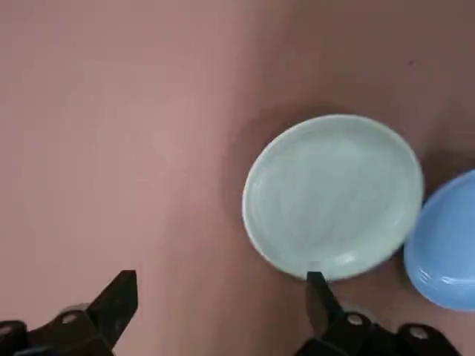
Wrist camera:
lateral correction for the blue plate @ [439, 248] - right
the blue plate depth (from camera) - 36 cm
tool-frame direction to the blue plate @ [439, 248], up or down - down
